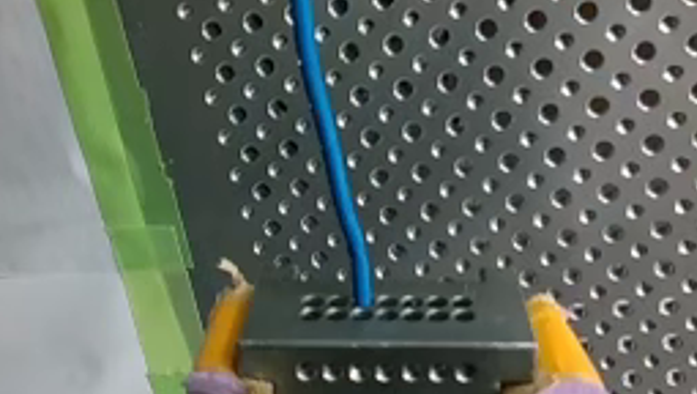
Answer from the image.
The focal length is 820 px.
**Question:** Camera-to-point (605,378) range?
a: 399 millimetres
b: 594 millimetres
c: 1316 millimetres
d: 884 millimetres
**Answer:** a

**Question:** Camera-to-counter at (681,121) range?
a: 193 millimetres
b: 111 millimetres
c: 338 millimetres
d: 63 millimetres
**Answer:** c

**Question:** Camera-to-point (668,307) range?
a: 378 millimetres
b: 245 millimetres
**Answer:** a

